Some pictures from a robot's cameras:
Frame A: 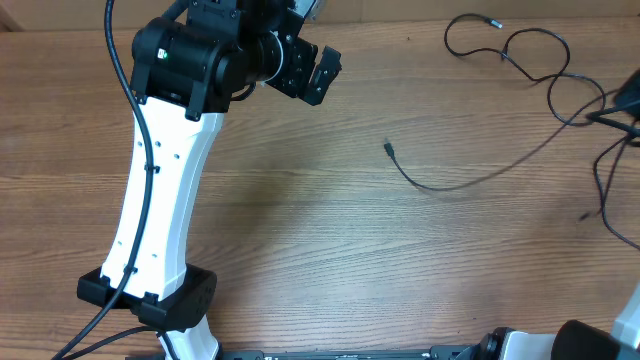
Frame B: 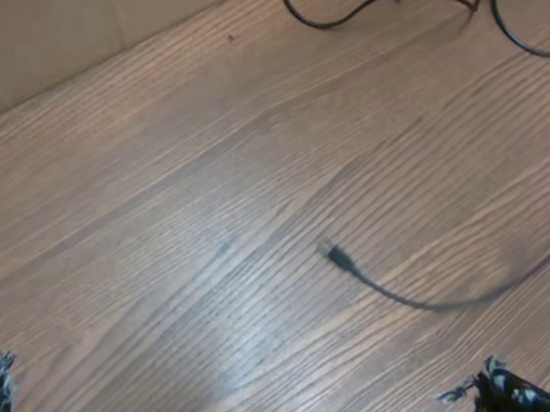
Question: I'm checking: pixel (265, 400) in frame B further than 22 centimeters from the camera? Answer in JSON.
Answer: {"value": true}

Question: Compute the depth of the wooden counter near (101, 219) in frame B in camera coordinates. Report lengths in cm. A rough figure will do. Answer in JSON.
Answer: {"value_cm": 48}

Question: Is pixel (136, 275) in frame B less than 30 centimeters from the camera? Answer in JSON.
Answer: {"value": false}

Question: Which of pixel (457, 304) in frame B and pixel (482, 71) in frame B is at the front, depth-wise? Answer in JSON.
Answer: {"value": "pixel (457, 304) in frame B"}

